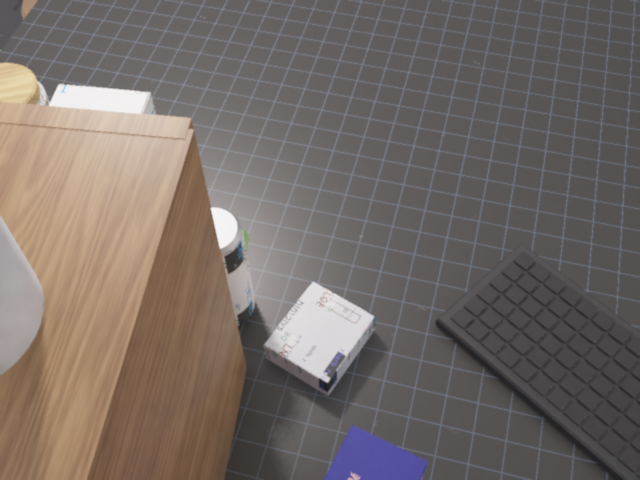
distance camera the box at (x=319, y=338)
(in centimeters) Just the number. 72.2
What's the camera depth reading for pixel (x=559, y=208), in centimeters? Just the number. 83.8
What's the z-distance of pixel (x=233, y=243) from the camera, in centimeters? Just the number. 65.9
